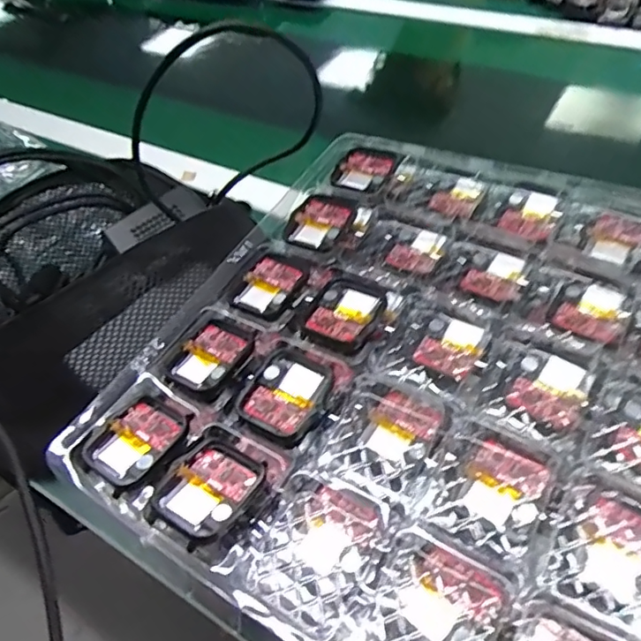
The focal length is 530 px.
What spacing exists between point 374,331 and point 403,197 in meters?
0.114

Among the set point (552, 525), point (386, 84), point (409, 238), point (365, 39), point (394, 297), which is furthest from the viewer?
point (386, 84)

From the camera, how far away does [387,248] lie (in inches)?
12.87

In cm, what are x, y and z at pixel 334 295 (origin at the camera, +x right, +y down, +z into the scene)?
(0.8, -1.4, 29.3)

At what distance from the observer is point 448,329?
0.928 ft

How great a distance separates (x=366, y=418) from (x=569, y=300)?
0.423ft

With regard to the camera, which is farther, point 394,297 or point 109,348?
point 109,348

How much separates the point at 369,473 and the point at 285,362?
0.069 meters

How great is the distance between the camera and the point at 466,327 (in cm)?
28.0

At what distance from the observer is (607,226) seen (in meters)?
0.309

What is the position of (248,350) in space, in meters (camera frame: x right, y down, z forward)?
(-0.038, 0.015, 0.279)

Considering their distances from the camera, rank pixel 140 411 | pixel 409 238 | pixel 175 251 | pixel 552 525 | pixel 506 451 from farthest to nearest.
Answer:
1. pixel 175 251
2. pixel 409 238
3. pixel 140 411
4. pixel 506 451
5. pixel 552 525

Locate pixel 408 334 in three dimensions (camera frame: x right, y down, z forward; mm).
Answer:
(46, 7, 281)

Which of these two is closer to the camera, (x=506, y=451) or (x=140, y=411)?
(x=506, y=451)

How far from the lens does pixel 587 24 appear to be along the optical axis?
26.87 inches

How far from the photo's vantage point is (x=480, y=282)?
0.301 meters

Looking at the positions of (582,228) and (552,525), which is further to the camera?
(582,228)

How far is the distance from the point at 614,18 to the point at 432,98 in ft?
1.869

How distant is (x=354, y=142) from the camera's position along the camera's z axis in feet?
1.207

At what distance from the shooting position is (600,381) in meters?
0.245

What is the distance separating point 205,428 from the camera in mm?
253

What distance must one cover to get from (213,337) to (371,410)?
0.094m

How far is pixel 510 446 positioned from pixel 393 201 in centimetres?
17.2
